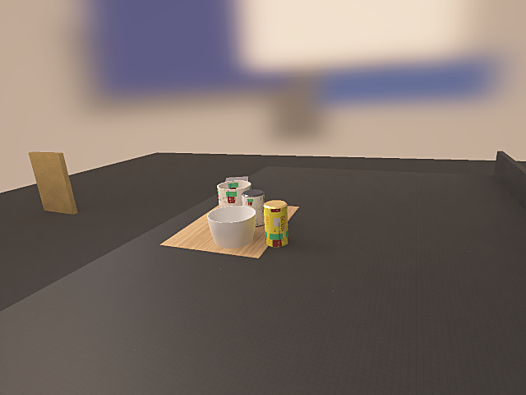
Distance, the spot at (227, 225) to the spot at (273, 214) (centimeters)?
13
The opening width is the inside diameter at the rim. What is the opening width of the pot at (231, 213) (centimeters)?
14
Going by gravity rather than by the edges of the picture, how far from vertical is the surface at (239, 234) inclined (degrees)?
10
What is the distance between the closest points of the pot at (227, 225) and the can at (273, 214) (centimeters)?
3
